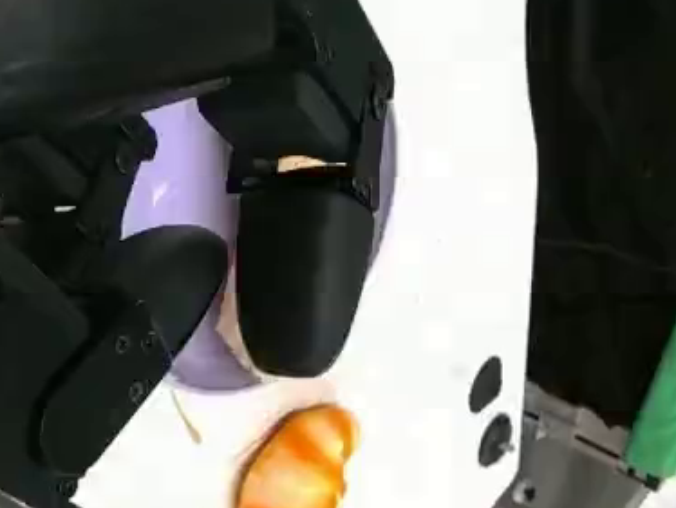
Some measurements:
Seen from the camera, the plate seen at <176, 174> lies at a depth of 13.0 inches.
For point <570, 310> versus point <315, 396>, the deeper object is point <570, 310>.
Judging by eye, point <633, 252> is 37.5 inches from the camera.
Going straight from the plate seen at <176, 174> to point <490, 427> covers 19.4 inches.
The camera sees point <490, 427> at a depth of 28.2 inches.
Between point <657, 250> and point <315, 396>, the distance is 24.8 inches.
